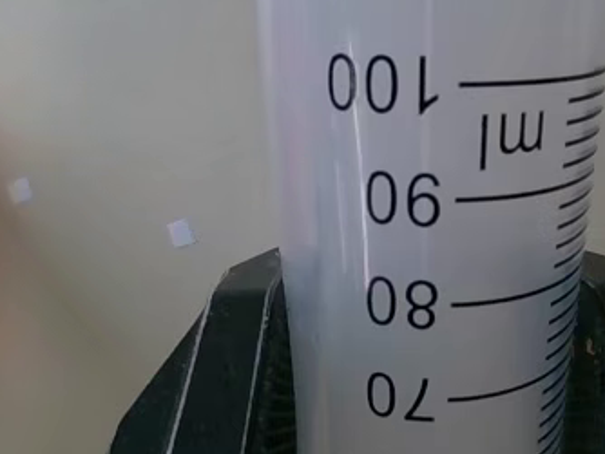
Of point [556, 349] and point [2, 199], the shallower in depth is point [556, 349].
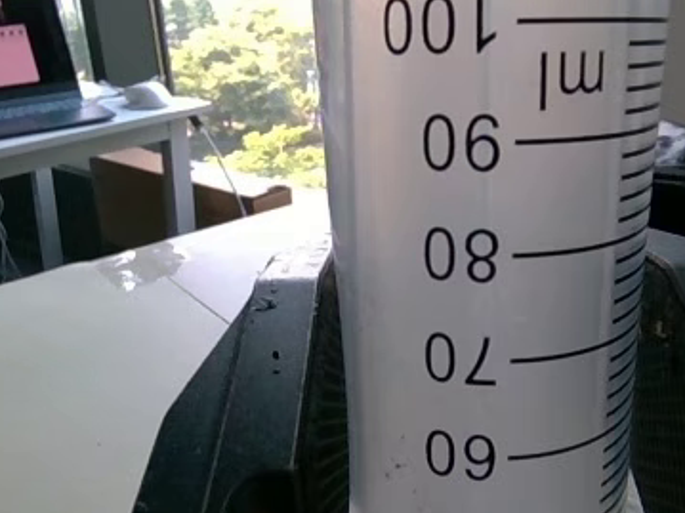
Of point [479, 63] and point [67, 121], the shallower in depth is point [479, 63].
